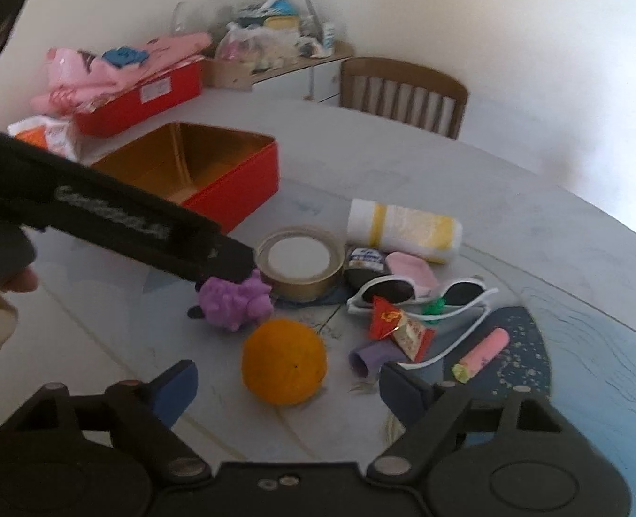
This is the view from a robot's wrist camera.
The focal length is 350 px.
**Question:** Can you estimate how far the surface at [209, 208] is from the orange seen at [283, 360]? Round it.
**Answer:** 17 cm.

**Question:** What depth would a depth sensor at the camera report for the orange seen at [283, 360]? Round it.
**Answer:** 19 cm.

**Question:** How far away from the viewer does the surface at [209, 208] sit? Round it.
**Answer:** 30 cm.

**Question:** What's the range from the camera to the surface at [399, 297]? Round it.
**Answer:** 26 cm.

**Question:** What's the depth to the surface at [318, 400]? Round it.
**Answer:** 22 cm.

